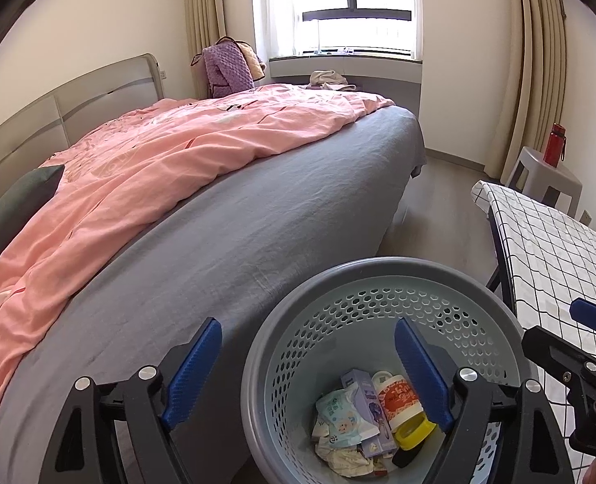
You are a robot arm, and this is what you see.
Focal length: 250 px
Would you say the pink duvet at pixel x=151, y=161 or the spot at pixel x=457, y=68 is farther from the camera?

the spot at pixel x=457, y=68

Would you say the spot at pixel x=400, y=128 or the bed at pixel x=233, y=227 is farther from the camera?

the spot at pixel x=400, y=128

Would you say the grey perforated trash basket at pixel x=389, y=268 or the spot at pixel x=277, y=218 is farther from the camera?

the spot at pixel x=277, y=218

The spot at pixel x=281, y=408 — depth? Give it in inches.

8.1 inches

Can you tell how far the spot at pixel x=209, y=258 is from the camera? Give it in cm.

25.7 centimetres

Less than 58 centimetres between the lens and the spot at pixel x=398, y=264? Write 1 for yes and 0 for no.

1

